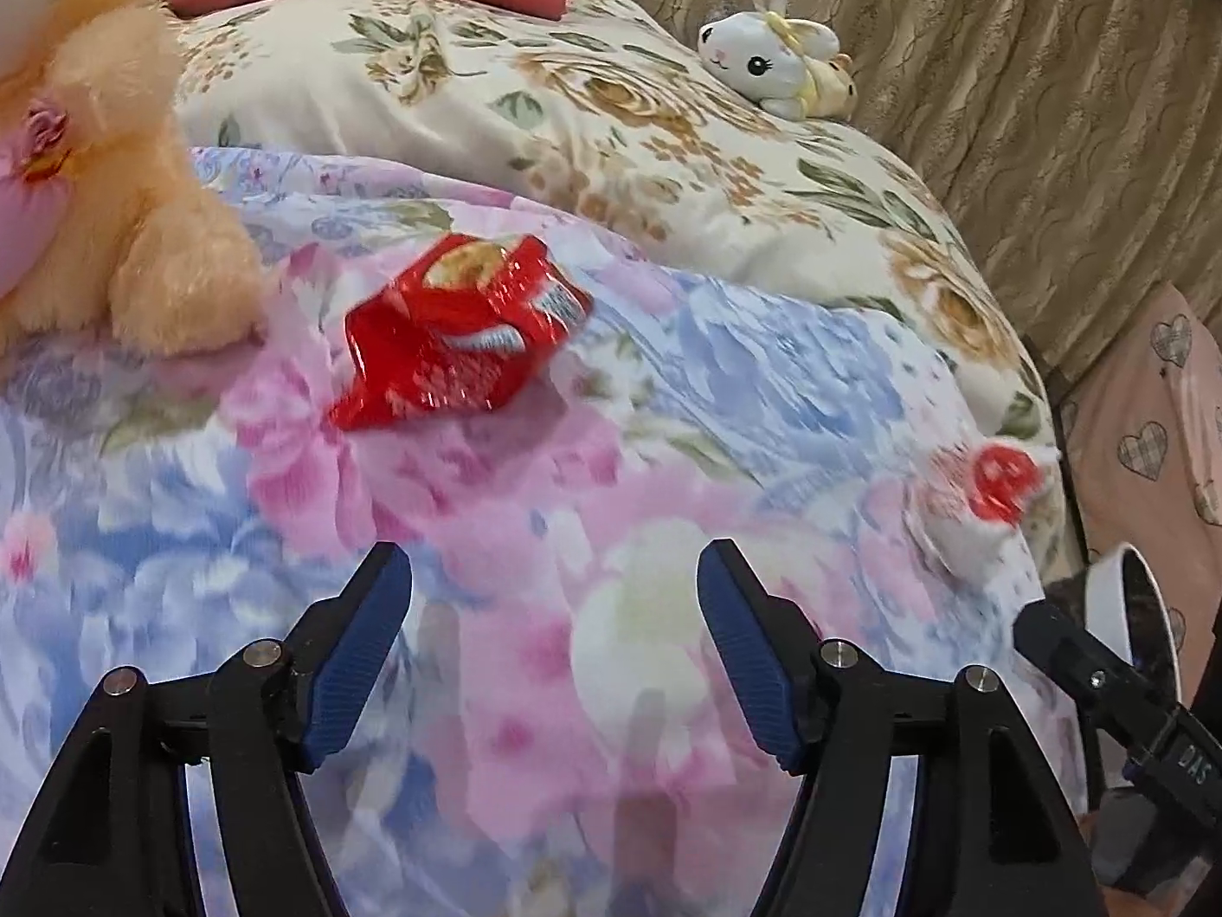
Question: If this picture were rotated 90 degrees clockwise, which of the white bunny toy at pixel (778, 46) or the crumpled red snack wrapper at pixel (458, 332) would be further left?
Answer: The crumpled red snack wrapper

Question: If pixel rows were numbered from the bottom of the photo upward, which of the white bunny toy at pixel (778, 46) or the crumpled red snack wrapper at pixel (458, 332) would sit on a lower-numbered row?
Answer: The crumpled red snack wrapper

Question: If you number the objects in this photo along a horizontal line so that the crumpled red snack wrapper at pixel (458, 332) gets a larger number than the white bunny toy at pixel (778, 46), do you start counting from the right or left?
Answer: Right

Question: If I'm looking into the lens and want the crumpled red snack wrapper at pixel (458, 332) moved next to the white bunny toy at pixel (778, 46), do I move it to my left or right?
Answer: Left

